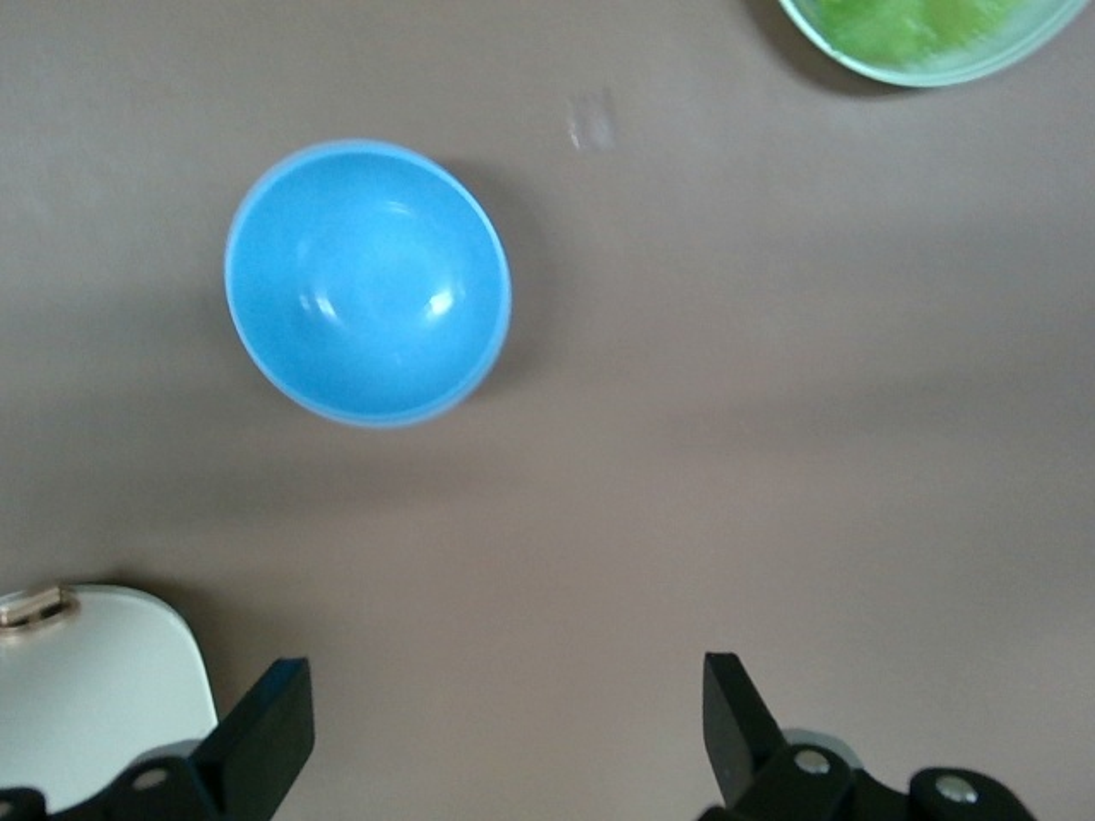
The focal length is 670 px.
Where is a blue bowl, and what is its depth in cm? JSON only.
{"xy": [368, 284], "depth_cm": 36.6}
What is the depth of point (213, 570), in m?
0.417
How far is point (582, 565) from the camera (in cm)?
43.3
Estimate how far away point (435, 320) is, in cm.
37.0
